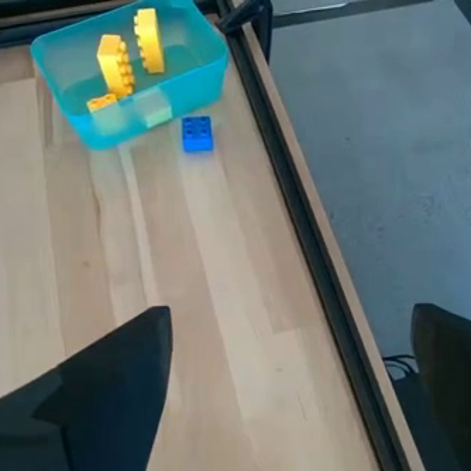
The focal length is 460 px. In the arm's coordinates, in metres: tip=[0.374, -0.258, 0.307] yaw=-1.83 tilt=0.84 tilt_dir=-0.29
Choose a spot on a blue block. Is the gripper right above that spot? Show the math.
Blue block: at (198, 134)
Spot straight below the gripper: (247, 446)
Offset right in the picture ~ -0.058 m
Offset up in the picture ~ 0.312 m
Picture right, in the arm's axes = (cos(yaw), sin(yaw)) = (cos(-1.83), sin(-1.83)) = (-0.256, -0.967)
Picture up, in the arm's axes = (-sin(yaw), cos(yaw)) = (0.967, -0.256)
Move = offset right * picture right + offset up * picture up = -0.058 * (-0.256, -0.967) + 0.312 * (0.967, -0.256) = (0.317, -0.024) m
Target = tip + move = (0.374, -0.258) + (0.317, -0.024) = (0.691, -0.282) m
Length of the move = sqrt(0.317**2 + (-0.024)**2) = 0.318 m
Lined up (within 0.02 m)? 0.318 >= 0.02, so no
